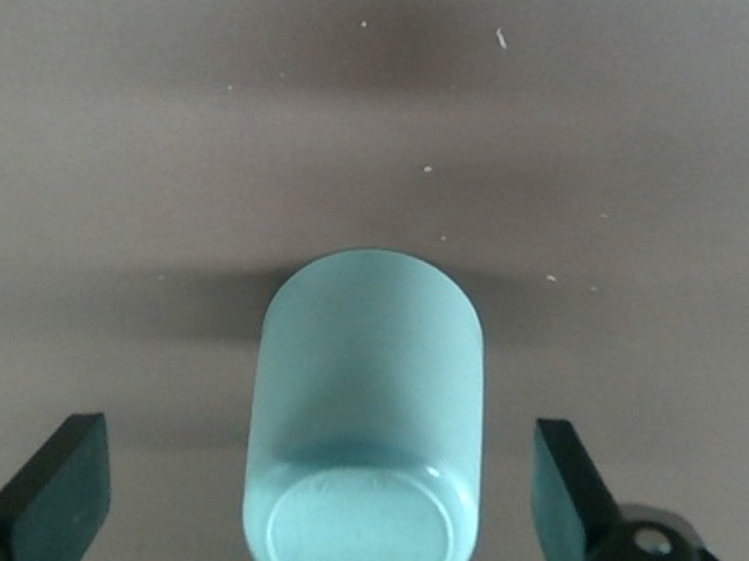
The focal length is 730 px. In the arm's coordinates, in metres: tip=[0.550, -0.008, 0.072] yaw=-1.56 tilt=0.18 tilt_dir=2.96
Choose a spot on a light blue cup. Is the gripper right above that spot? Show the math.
Light blue cup: at (361, 498)
Going straight down, the gripper lands at: (328, 436)
Error right in the image ≈ 0.008 m
Error up in the image ≈ -0.010 m
Image right, in the arm's axes = (cos(yaw), sin(yaw)) = (cos(-1.56), sin(-1.56)) = (0.011, -1.000)
Image up, in the arm's axes = (-sin(yaw), cos(yaw)) = (1.000, 0.011)
Move = error right × image right + error up × image up = 0.008 × (0.011, -1.000) + (-0.010) × (1.000, 0.011) = (-0.010, -0.008) m
Target = tip + move = (0.550, -0.008) + (-0.010, -0.008) = (0.540, -0.016) m
Length of the move = √((-0.010)² + (-0.008)²) = 0.013 m
Lined up (within 0.02 m)? 0.013 < 0.02, so yes
